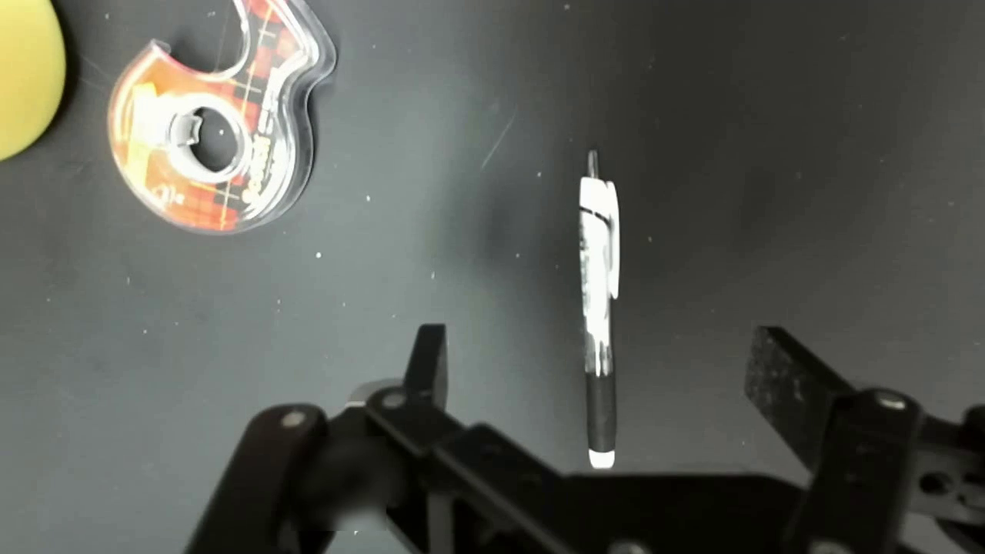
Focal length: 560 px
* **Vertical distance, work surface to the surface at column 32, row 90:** 2 cm
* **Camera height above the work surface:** 21 cm
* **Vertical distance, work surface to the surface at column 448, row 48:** 0 cm
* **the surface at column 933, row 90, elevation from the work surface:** 0 cm
